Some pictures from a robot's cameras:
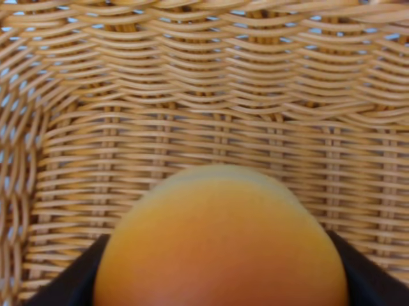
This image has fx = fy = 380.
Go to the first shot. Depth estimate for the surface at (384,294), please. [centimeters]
9.6
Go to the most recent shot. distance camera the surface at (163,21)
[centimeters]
14.3
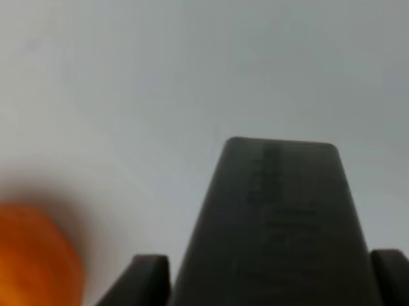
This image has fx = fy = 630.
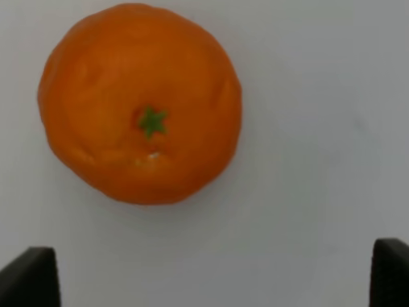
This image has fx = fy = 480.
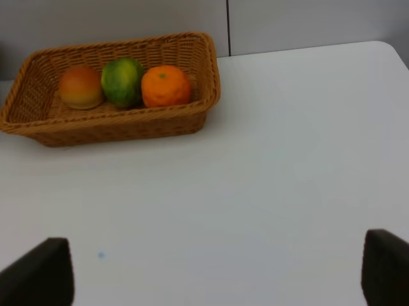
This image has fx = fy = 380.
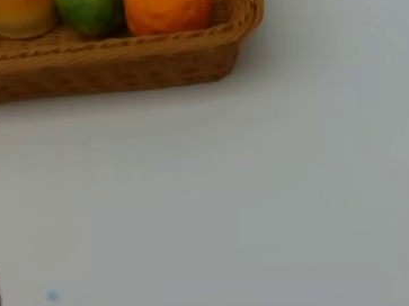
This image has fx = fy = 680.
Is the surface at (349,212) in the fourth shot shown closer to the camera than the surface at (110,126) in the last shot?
yes
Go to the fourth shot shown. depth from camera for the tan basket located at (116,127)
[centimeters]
51.0
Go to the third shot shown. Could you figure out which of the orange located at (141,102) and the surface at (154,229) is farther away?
surface at (154,229)
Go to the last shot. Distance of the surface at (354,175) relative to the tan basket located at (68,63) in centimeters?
21.5
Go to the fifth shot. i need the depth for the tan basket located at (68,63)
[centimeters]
48.3
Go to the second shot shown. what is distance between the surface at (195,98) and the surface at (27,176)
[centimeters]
8.0
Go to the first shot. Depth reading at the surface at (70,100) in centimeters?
18.3
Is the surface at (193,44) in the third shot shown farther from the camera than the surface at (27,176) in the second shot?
no
